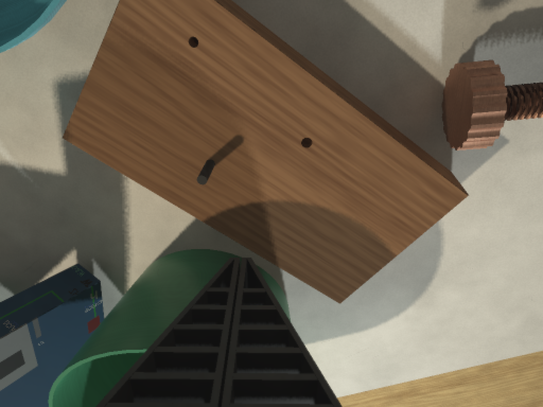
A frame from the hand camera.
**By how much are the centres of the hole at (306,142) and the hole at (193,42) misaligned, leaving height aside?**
about 7 cm

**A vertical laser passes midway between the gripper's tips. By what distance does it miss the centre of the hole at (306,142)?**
about 3 cm

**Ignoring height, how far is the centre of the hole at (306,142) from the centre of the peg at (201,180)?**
about 5 cm

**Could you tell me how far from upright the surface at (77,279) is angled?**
about 0°

